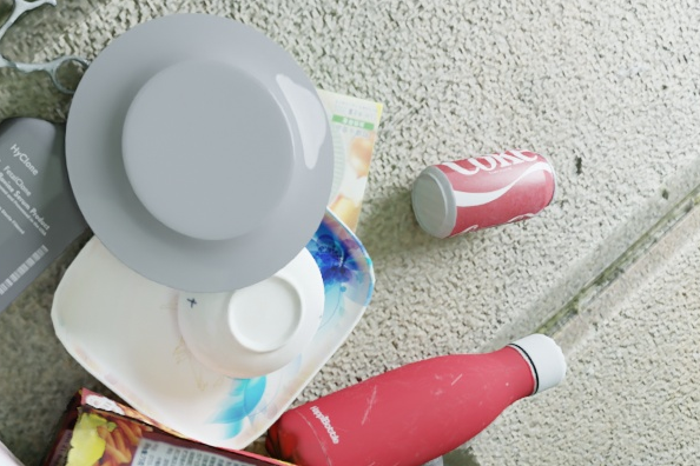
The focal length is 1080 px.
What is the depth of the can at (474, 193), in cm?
79.7
